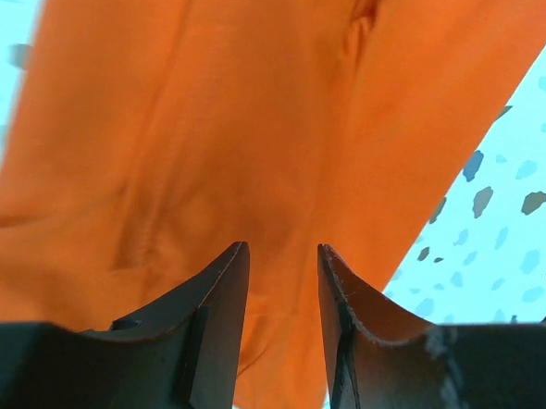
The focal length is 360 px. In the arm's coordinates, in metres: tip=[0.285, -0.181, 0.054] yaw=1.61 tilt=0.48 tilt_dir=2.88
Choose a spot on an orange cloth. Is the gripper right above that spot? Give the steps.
Orange cloth: at (232, 131)
Spot straight below the gripper: (273, 210)
Offset right in the image ≈ -0.017 m
Offset up in the image ≈ 0.041 m
Image right, in the arm's axes = (cos(yaw), sin(yaw)) = (cos(1.61), sin(1.61)) = (-0.039, 0.999)
Image up, in the arm's axes = (-sin(yaw), cos(yaw)) = (-0.999, -0.039)
Move = offset right × image right + offset up × image up = -0.017 × (-0.039, 0.999) + 0.041 × (-0.999, -0.039) = (-0.040, -0.019) m
Goal = tip + move = (0.285, -0.181) + (-0.040, -0.019) = (0.245, -0.200) m
Distance to move = √((-0.040)² + (-0.019)²) = 0.044 m
Lined up (within 0.02 m)? 0.044 ≥ 0.02, so no
